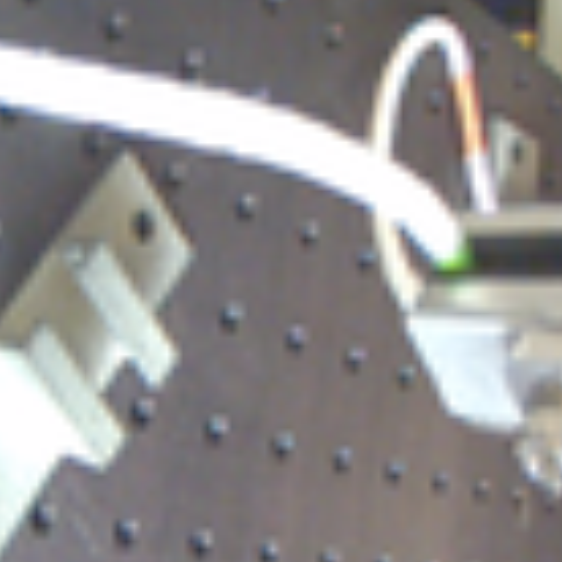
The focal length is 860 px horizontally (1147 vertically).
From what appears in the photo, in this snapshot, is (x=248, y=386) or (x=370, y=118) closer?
(x=248, y=386)

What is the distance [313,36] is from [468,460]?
131 mm

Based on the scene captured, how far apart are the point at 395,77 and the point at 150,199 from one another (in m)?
0.09

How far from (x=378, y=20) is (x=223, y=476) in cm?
12.6

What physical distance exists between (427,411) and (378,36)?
9.9cm

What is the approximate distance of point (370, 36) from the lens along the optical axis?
0.925ft

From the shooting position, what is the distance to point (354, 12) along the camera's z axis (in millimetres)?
277

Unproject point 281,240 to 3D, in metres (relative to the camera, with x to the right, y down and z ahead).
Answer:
(0.000, -0.009, 0.257)

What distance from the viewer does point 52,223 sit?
0.21m

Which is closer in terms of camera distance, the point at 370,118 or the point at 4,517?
the point at 4,517

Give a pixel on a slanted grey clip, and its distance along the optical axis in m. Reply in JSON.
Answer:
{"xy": [44, 395], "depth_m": 0.187}

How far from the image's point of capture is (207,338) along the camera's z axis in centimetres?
24.1

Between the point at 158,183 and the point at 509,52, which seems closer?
the point at 158,183

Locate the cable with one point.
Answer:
(126, 109)

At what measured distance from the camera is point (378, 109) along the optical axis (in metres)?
0.27

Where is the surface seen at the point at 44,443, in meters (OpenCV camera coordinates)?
(-0.059, 0.031, 0.208)

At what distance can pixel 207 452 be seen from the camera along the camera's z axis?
0.787 ft

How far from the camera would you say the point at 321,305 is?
26.7 cm

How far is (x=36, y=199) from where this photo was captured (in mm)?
209
